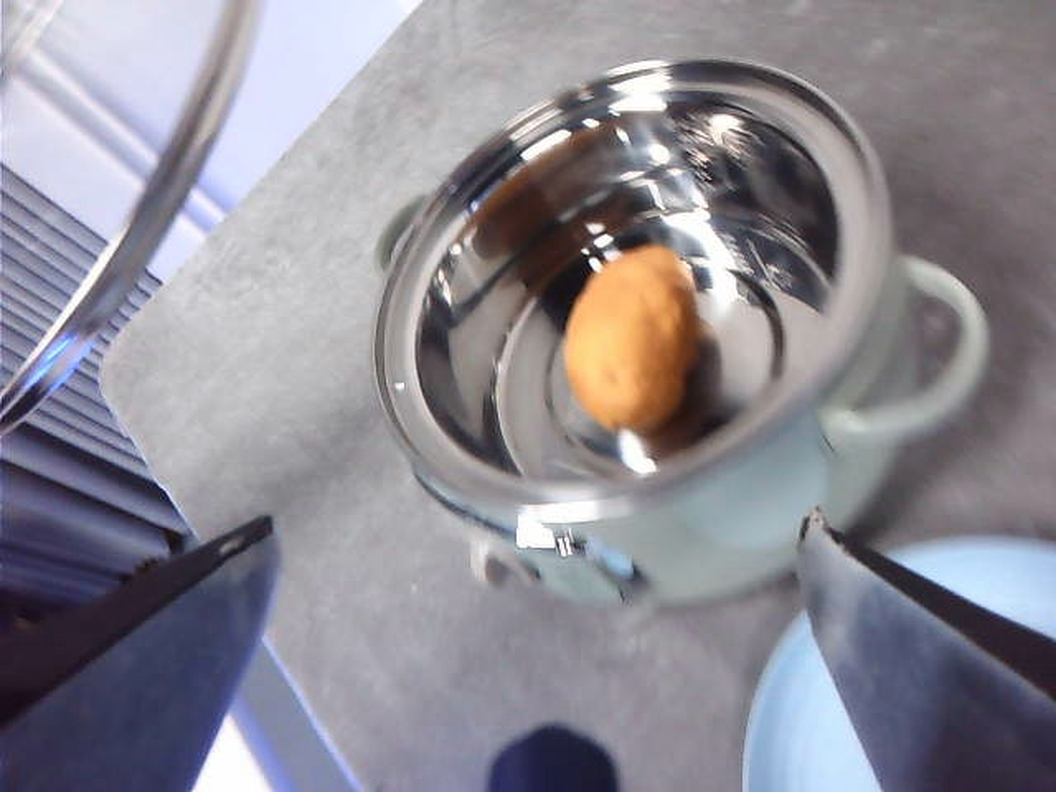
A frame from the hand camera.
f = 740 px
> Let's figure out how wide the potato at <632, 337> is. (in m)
roughly 0.066 m
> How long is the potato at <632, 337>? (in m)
roughly 0.093 m
